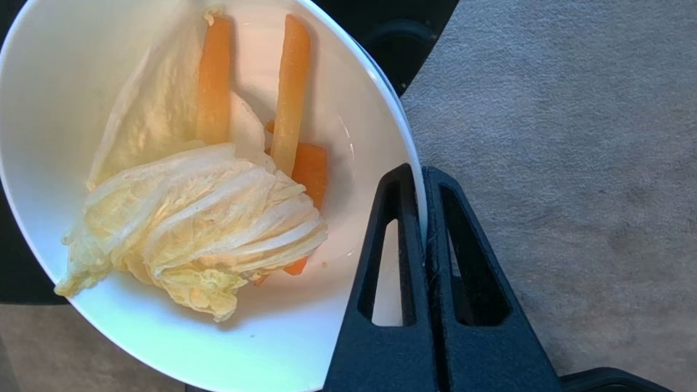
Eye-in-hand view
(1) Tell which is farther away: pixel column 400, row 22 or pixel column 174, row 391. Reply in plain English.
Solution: Out of pixel column 400, row 22 and pixel column 174, row 391, the one further from the camera is pixel column 174, row 391.
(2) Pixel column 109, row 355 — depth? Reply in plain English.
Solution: Looking through the camera, pixel column 109, row 355 is about 1078 millimeters away.
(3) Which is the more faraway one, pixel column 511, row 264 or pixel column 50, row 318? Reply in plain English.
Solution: Of the two, pixel column 511, row 264 and pixel column 50, row 318, the farther is pixel column 50, row 318.
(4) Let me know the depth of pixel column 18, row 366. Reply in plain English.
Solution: In this image, the depth of pixel column 18, row 366 is roughly 1155 millimeters.
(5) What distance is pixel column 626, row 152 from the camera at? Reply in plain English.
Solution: From the viewpoint of this photo, pixel column 626, row 152 is 716 millimeters away.
